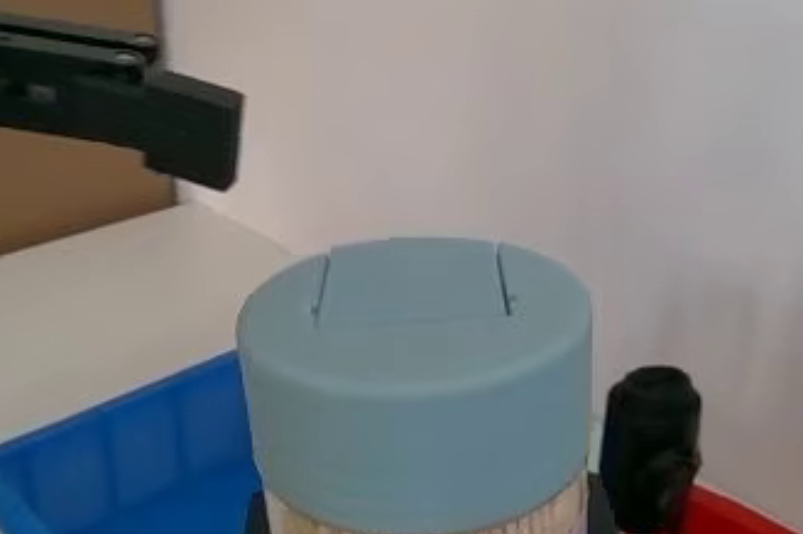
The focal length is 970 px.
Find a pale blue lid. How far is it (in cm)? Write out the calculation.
Position in the image: (417, 368)
Opposite edges: (246, 387), (588, 387)
Span in the image = 588 - 246 = 342 px
Actual span ~ 4.2 cm
Distance = focal length * actual span / span in the image = 970 * 4.2 / 342 = 11.9 cm
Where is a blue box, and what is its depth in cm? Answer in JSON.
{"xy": [118, 503], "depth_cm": 54.6}
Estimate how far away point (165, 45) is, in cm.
91.2
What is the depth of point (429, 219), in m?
0.723
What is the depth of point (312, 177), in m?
0.815
